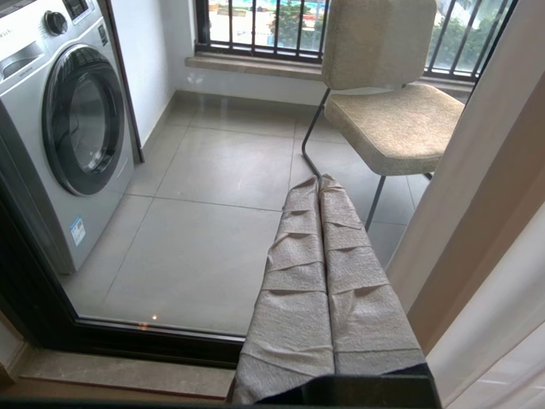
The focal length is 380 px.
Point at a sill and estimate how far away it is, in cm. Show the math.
Position in the image: (127, 373)
Opposite edges: (122, 387), (125, 358)
Apparent size = sqrt((125 - 122)**2 + (387 - 358)**2) = 29 px
Real size ~ 7.4 cm
Depth = focal length * real size / apparent size = 380 * 7.4 / 29 = 97.0 cm
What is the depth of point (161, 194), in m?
1.52
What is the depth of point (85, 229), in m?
1.21
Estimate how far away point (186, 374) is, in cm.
105.0
